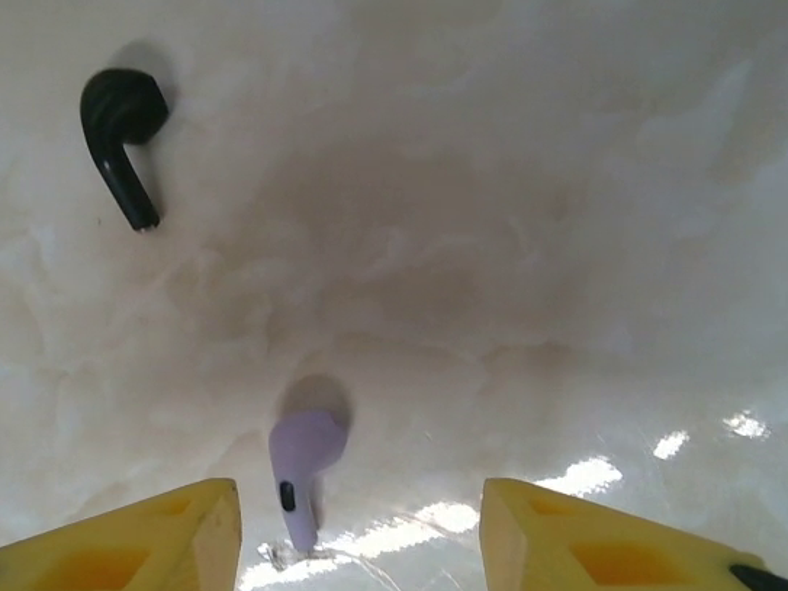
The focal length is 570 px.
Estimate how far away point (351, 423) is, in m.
0.124
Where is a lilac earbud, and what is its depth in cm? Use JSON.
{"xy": [306, 440], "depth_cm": 12.4}
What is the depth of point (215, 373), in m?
0.128
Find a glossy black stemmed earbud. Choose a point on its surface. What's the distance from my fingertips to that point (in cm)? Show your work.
Where the fingertips would meet: pixel (361, 506), depth ≈ 9.3 cm
Glossy black stemmed earbud: pixel (122, 106), depth ≈ 11.2 cm
Forward = object depth - fingertip depth = 11.2 - 9.3 = 1.9 cm
Right of the fingertips ≈ -4.7 cm
Down from the fingertips ≈ -7.2 cm
Total distance = sqrt(forward^2 + right^2 + down^2) = sqrt(1.9^2 + (-4.7)^2 + (-7.2)^2) = 8.8 cm
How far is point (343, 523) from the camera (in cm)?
12.8
